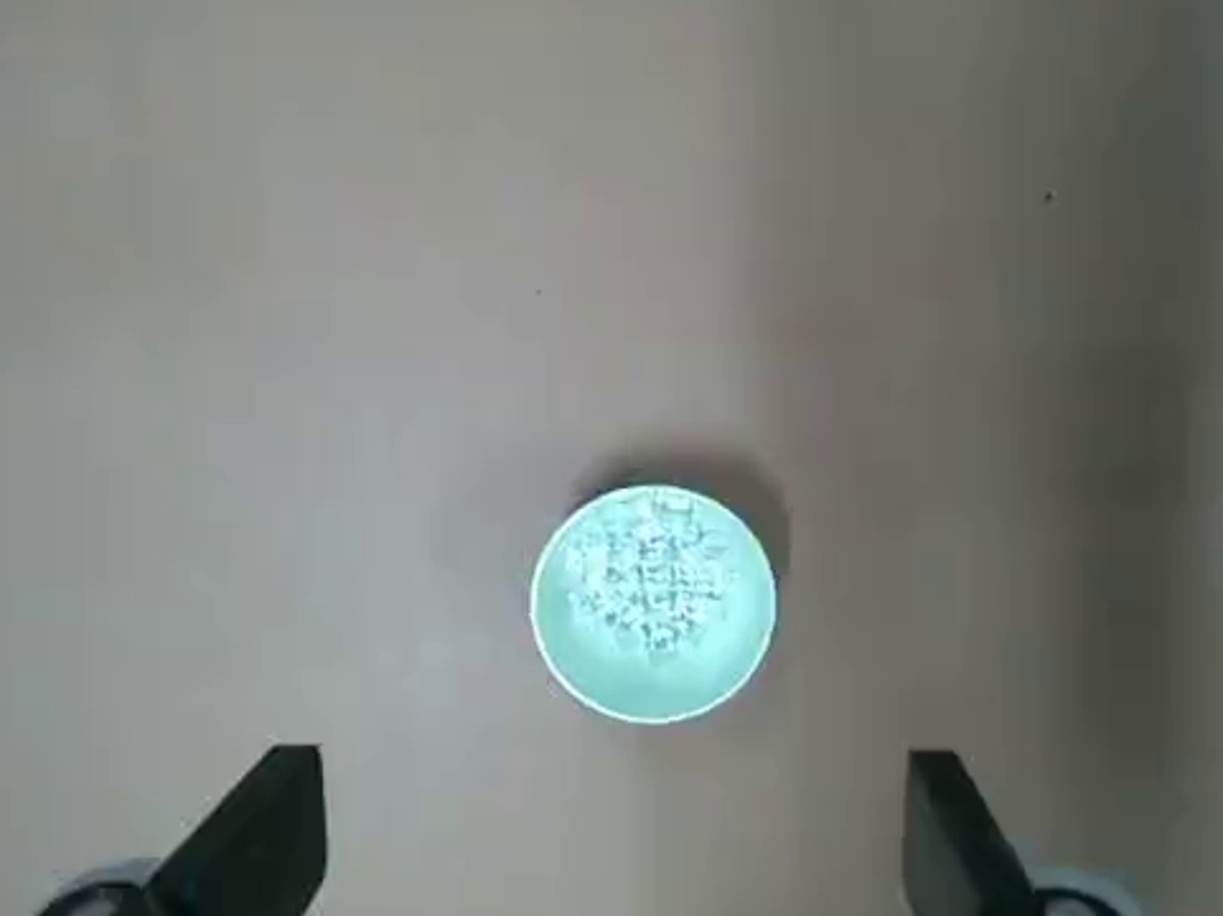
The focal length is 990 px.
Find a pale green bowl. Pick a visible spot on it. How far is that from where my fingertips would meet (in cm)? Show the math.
Where the fingertips would meet: pixel (621, 764), depth ≈ 15.6 cm
Pale green bowl: pixel (603, 665), depth ≈ 58.1 cm
Ahead = object depth - fingertip depth = 58.1 - 15.6 = 42.5 cm
Right of the fingertips ≈ -3.3 cm
Down from the fingertips ≈ 8.0 cm
Total distance = sqrt(ahead^2 + right^2 + down^2) = sqrt(42.5^2 + (-3.3)^2 + 8.0^2) = 43.4 cm
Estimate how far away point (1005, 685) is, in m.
0.610
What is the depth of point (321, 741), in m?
0.605
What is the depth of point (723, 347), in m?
0.582
